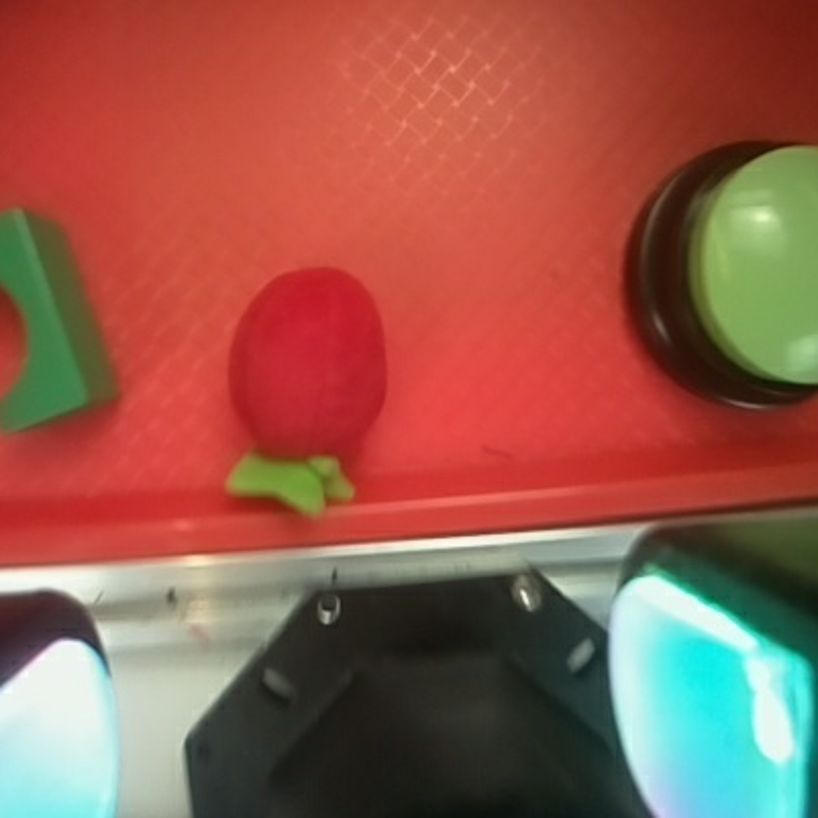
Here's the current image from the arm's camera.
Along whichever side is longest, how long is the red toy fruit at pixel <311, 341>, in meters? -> About 0.066 meters
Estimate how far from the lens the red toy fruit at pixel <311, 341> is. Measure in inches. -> About 7.0 inches
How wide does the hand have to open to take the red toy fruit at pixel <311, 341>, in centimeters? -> About 4.2 centimeters
